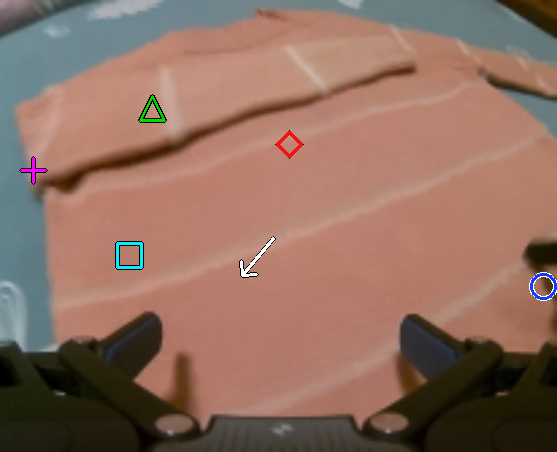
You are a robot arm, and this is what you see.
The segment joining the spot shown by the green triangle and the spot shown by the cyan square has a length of 14.9 centimetres.
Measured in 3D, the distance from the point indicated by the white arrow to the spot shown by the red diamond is 11.8 centimetres.
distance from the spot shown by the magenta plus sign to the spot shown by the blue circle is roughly 37.7 centimetres
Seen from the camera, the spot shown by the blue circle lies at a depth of 19.6 centimetres.
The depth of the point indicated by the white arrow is 20.1 centimetres.
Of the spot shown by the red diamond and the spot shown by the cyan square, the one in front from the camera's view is the spot shown by the cyan square.
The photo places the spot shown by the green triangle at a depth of 29.3 centimetres.
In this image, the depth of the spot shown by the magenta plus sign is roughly 23.4 centimetres.
